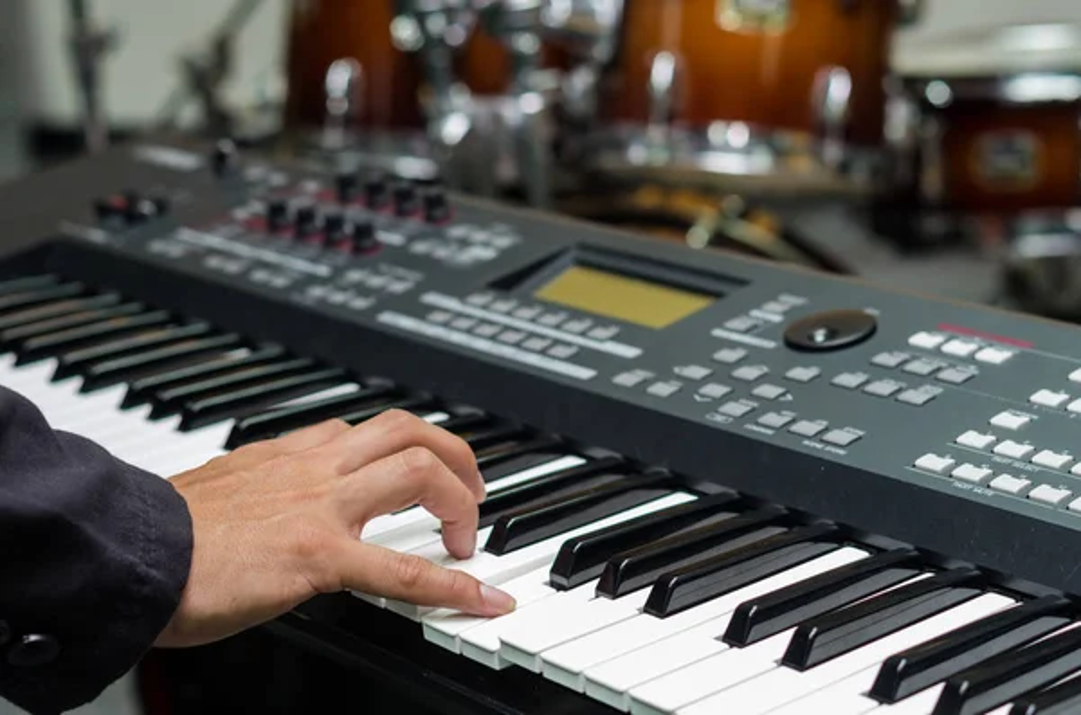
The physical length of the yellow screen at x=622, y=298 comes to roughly 8.0 cm.
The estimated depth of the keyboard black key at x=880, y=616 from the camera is 87.8 cm.
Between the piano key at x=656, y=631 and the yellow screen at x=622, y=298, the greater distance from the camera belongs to the yellow screen.
